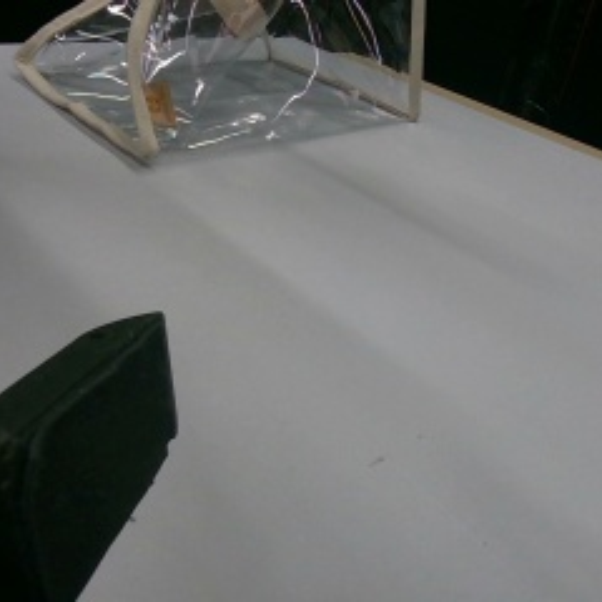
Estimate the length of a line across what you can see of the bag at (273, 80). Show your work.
Actual size ≈ 30.0 cm
Edge pixels: (28, 80), (420, 80)
Size in pixels = 420 - 28 = 392 px
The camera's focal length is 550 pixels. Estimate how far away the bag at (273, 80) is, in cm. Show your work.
Depth = focal length × actual size / size in pixels = 550 × 30.0 / 392 = 42.1 cm
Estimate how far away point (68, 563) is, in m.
0.062
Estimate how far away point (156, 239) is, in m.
0.266
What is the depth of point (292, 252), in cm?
27.7
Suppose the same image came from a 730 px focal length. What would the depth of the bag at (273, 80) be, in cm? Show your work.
Depth = focal length × actual size / size in pixels = 730 × 30.0 / 392 = 55.9 cm
